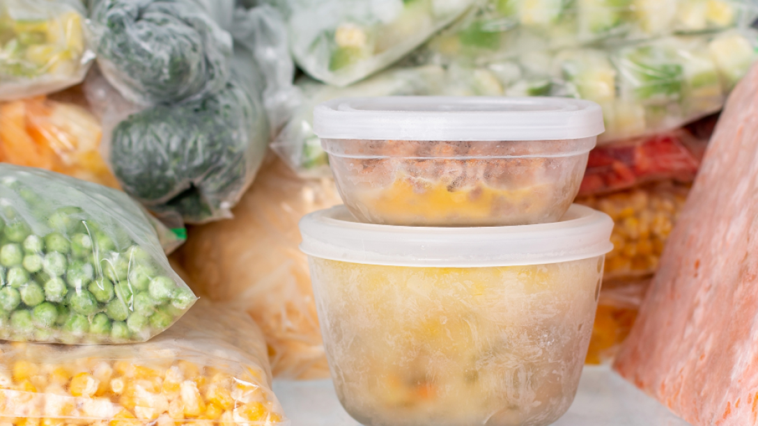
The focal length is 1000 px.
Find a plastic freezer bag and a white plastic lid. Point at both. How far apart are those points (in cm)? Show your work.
Plastic freezer bag: pixel (267, 265), depth ≈ 45.9 cm
White plastic lid: pixel (455, 240), depth ≈ 35.9 cm
Gap in the image plane ≈ 8.0 cm
Depth gap = 45.9 - 35.9 = 10.0 cm
Total distance = √(gap in the image plane² + depth gap²) = √(8.0² + 10.0²) = 12.8 cm
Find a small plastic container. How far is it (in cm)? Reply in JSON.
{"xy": [457, 316], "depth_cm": 36.4}
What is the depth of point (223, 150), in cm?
42.8
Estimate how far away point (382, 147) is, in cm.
36.4
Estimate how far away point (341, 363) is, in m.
0.39
